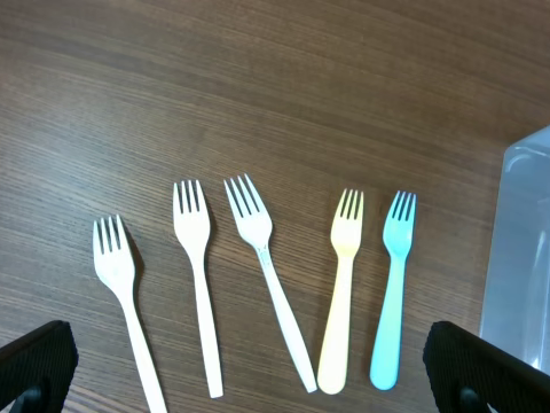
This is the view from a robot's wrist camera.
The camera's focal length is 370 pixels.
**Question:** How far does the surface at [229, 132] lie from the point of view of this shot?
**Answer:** Relative to the camera, the surface at [229, 132] sits at a depth of 0.319 m.

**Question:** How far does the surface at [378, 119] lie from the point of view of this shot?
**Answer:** Relative to the camera, the surface at [378, 119] sits at a depth of 0.346 m.

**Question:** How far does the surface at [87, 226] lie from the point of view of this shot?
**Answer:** Relative to the camera, the surface at [87, 226] sits at a depth of 0.282 m.

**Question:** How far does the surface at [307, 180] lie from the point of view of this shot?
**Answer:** Relative to the camera, the surface at [307, 180] sits at a depth of 0.322 m.

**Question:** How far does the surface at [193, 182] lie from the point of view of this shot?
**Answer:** Relative to the camera, the surface at [193, 182] sits at a depth of 0.304 m.

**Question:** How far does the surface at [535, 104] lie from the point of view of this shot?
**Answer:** Relative to the camera, the surface at [535, 104] sits at a depth of 0.380 m.

